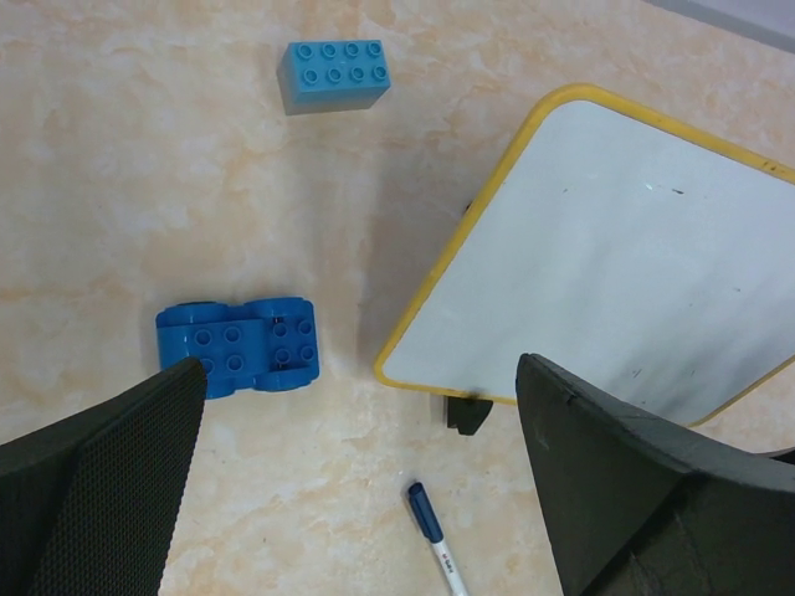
Question: tool tip to the marker, distance please
1. 12 centimetres
2. 25 centimetres
3. 54 centimetres
Answer: 2. 25 centimetres

Question: how far ahead of the gripper tips is the whiteboard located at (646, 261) along its axis
1. 12 centimetres
2. 6 centimetres
3. 27 centimetres
Answer: 1. 12 centimetres

Question: Which way should the end effector shift to line up with the whiteboard, left or right?
1. left
2. right
Answer: 2. right

